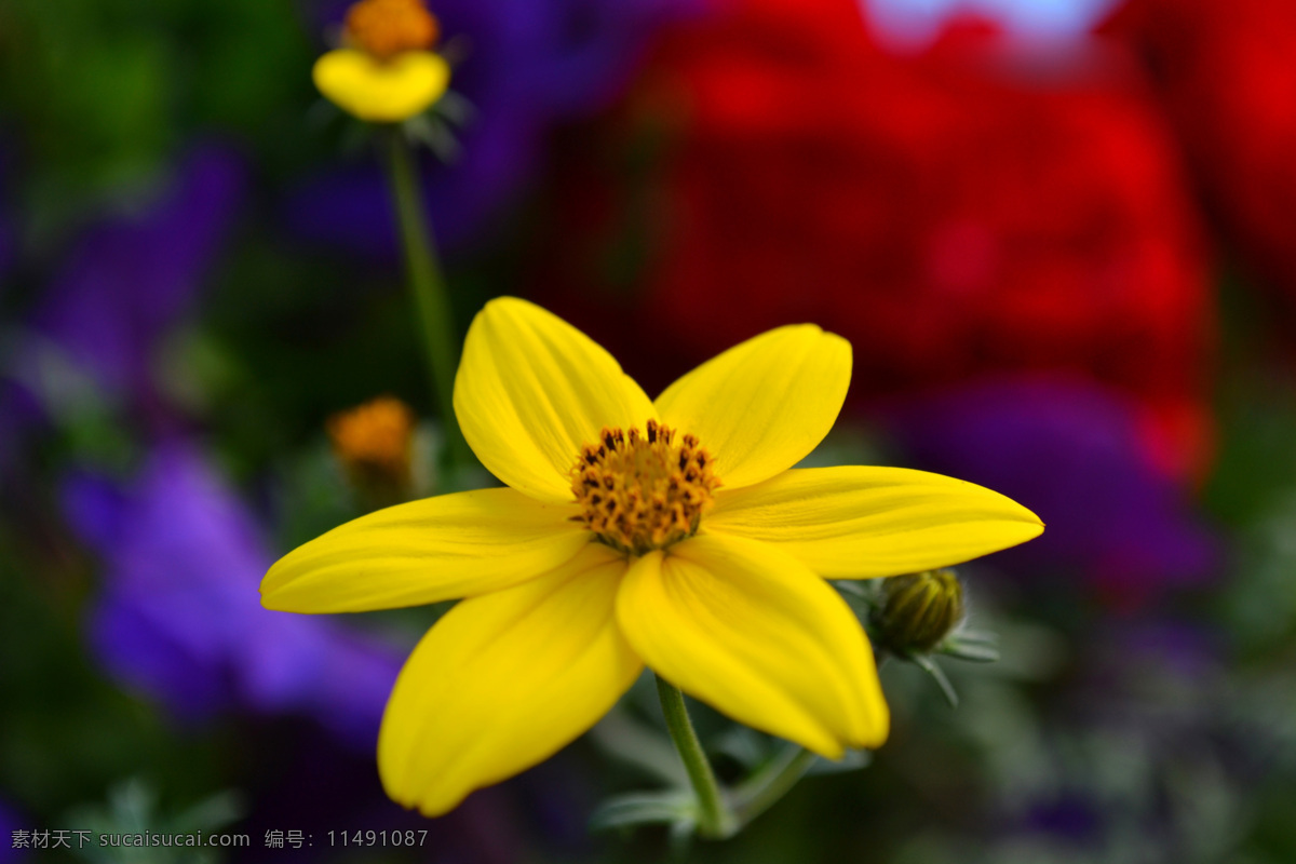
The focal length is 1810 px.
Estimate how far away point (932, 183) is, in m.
0.180
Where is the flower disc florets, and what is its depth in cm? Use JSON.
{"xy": [643, 487], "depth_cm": 9.6}
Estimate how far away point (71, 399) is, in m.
0.168
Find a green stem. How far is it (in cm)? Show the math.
Position in the image: (428, 291)
Opposite edges: (394, 127), (461, 463)
Apparent size = √((461 - 394)² + (463 - 127)²) = 343 px
True size ≈ 2.3 cm
Depth = focal length × true size / apparent size = 1810 × 2.3 / 343 = 12.1 cm
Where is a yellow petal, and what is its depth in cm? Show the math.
Position in the image: (873, 518)
Opposite edges: (709, 513), (1043, 528)
Apparent size = √((1043 - 709)² + (528 - 513)²) = 334 px
True size ≈ 1.7 cm
Depth = focal length × true size / apparent size = 1810 × 1.7 / 334 = 9.2 cm
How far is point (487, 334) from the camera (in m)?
0.100
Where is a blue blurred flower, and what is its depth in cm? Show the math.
Position in the image: (214, 606)
Opposite edges: (69, 482), (372, 744)
Apparent size = √((372 - 69)² + (744 - 482)²) = 401 px
True size ≈ 3.2 cm
Depth = focal length × true size / apparent size = 1810 × 3.2 / 401 = 14.4 cm
